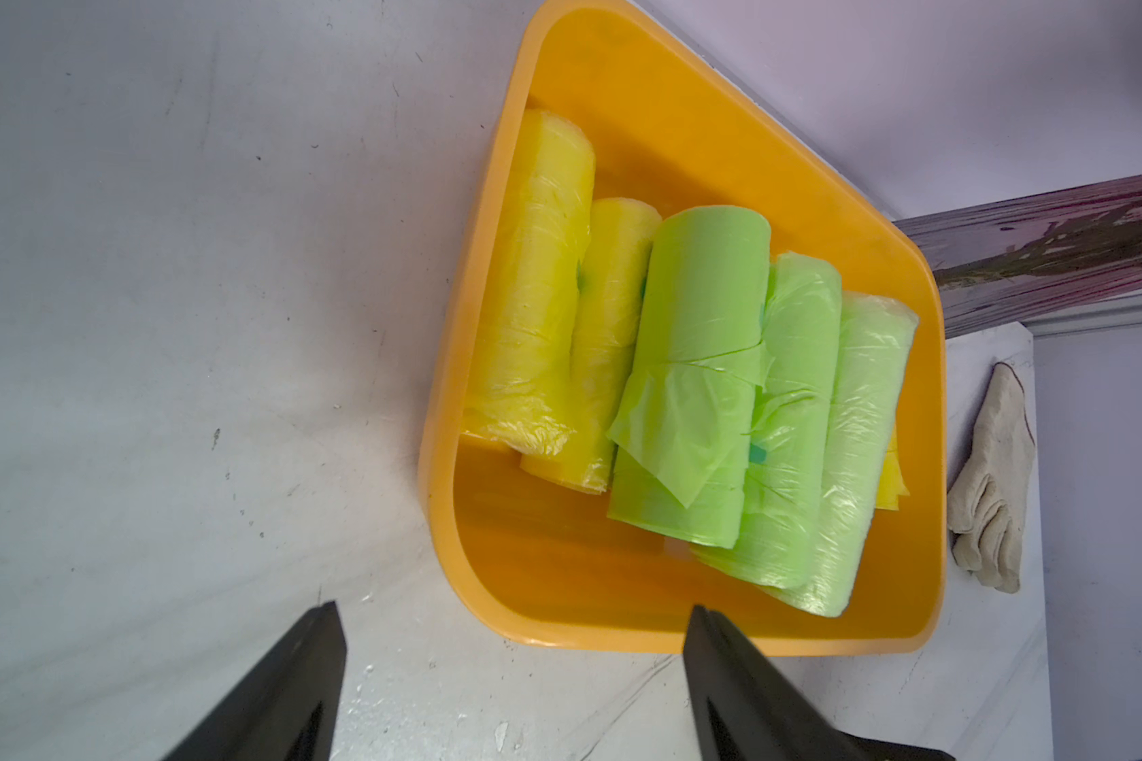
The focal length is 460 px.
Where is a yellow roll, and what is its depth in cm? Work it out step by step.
Location: (613, 271)
Endpoints: (561, 484), (639, 202)
Size in the image = √((639 - 561)² + (484 - 202)²) = 293 px
True size ≈ 13.0 cm
Distance = focal length · true size / size in the image = 460 · 13.0 / 293 = 20.4 cm
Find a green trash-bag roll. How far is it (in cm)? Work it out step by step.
Location: (880, 322)
Endpoints: (802, 610), (887, 298)
Size in the image = √((887 - 802)² + (610 - 298)²) = 323 px
True size ≈ 14.4 cm
Distance = focal length · true size / size in the image = 460 · 14.4 / 323 = 20.5 cm
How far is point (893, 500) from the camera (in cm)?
30.4
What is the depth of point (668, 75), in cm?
22.0
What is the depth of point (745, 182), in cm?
27.6
